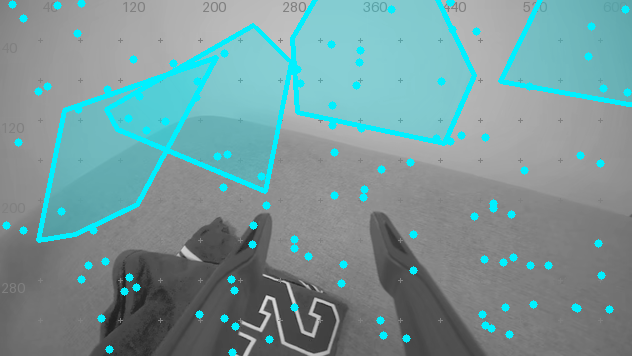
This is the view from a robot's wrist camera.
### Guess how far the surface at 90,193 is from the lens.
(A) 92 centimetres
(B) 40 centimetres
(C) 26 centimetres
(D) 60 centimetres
B

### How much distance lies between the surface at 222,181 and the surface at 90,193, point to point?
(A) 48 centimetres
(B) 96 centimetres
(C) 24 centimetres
C

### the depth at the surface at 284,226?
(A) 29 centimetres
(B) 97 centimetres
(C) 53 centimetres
A

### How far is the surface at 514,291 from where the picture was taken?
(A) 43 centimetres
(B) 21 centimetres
B

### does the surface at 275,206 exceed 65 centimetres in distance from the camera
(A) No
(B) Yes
A

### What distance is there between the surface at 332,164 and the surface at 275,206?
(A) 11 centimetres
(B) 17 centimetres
A

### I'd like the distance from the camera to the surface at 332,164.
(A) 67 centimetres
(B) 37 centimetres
B

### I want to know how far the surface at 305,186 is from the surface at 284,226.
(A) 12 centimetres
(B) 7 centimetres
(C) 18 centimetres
B

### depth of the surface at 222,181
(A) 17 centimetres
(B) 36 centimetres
B

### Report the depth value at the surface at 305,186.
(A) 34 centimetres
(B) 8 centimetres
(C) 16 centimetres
A

